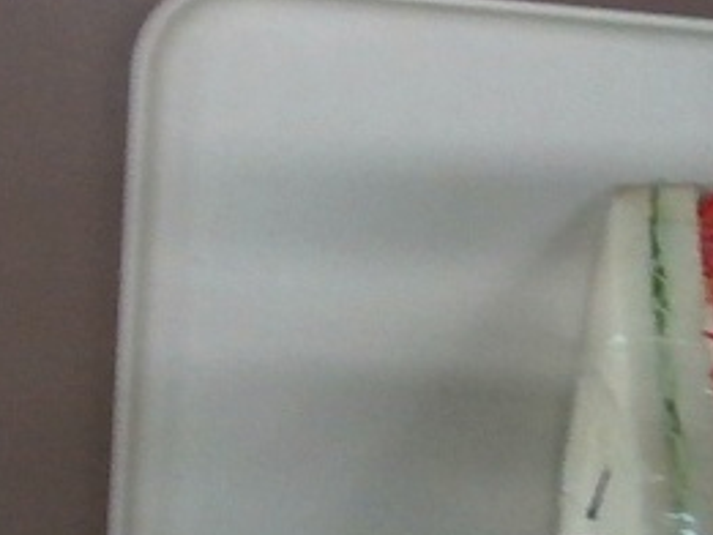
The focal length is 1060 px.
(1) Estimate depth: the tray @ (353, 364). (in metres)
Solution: Approximately 0.37 m.
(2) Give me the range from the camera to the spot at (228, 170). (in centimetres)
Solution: Approximately 35 cm.
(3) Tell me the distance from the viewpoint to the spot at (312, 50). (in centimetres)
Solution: Approximately 34 cm.
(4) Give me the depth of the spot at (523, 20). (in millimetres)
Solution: Approximately 335 mm.
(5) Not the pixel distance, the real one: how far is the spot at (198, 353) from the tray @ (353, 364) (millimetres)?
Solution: Approximately 54 mm.
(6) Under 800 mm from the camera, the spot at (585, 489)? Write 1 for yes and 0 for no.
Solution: 1
